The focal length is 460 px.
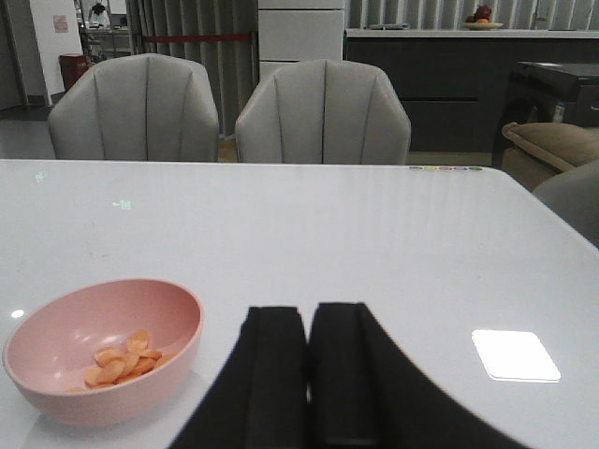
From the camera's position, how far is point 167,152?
1.394 m

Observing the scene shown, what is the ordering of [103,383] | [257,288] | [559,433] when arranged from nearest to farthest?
[559,433], [103,383], [257,288]

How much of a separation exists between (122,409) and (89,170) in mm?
680

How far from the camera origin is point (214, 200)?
2.426 ft

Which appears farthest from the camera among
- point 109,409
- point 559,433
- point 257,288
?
point 257,288

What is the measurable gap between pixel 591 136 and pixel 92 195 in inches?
53.92

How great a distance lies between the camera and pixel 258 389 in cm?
8.4

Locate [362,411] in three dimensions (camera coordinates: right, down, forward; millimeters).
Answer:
(12, 36, 84)

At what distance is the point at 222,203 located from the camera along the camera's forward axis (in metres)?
0.727

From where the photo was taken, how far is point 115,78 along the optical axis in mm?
1365

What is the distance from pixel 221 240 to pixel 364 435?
0.538 meters

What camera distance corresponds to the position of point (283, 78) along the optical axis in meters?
1.309

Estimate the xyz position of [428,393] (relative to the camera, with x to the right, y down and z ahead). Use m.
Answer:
(0.022, 0.030, 0.079)

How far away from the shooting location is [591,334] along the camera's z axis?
0.431 metres

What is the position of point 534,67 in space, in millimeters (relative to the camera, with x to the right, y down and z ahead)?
(976, -598, 1904)

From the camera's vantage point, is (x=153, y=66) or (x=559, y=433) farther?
(x=153, y=66)

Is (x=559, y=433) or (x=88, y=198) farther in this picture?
(x=88, y=198)

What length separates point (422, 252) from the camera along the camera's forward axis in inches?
22.81

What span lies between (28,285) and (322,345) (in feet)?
1.641

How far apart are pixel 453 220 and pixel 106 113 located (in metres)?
1.094

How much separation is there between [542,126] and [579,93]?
22.7 cm

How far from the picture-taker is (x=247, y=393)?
3.25 inches

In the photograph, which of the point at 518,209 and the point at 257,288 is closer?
the point at 257,288
